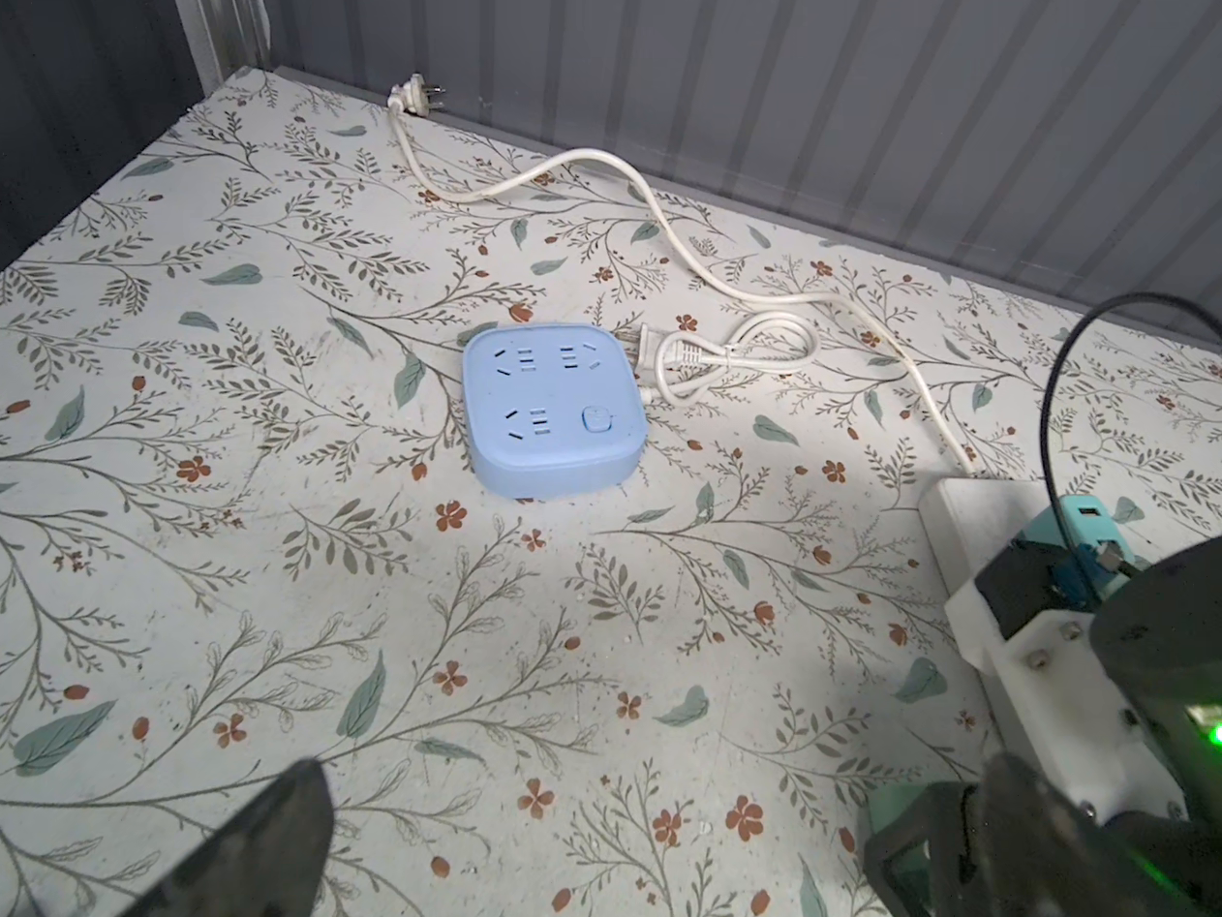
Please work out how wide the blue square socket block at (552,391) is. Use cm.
About 9.8 cm
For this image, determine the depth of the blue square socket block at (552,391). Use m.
About 0.370 m
